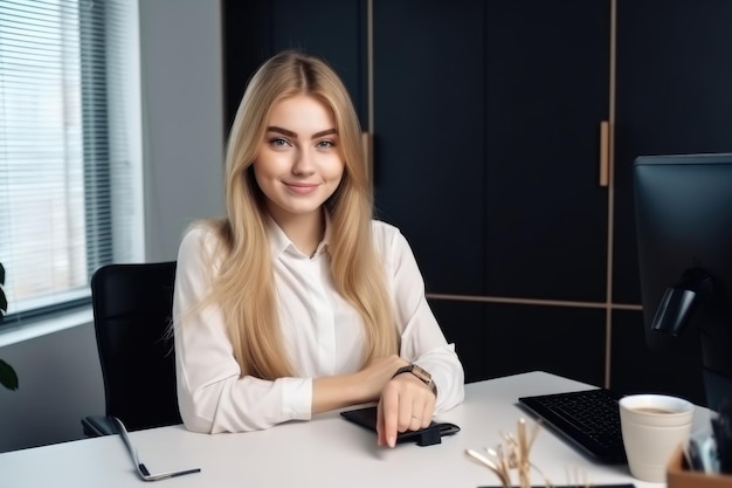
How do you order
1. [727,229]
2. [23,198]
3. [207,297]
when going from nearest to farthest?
[727,229], [207,297], [23,198]

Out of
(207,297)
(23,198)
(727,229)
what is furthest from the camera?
(23,198)

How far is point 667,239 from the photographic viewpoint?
124 cm

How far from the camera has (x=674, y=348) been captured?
126cm

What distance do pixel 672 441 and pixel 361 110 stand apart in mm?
2462

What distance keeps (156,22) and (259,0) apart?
1.65 ft

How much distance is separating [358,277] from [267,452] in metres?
0.55

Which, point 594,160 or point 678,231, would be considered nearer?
point 678,231

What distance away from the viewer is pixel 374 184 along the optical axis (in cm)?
339

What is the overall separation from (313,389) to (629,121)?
6.20ft

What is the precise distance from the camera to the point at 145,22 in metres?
3.22

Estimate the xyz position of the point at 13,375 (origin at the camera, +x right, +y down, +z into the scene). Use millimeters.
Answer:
(-855, 317, 2074)

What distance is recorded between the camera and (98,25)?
3.12 metres

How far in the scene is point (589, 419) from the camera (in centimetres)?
135

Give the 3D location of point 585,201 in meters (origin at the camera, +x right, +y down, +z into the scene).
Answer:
(0.77, -0.15, 3.02)

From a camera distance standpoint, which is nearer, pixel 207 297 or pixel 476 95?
pixel 207 297

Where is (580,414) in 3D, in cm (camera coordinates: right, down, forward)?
(35, 28, 138)

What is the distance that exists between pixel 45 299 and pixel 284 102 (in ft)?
5.42

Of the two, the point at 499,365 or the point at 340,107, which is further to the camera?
the point at 499,365

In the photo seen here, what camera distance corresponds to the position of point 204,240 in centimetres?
168

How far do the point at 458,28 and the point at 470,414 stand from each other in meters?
2.04

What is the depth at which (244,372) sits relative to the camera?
5.40 ft

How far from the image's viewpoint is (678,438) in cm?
109
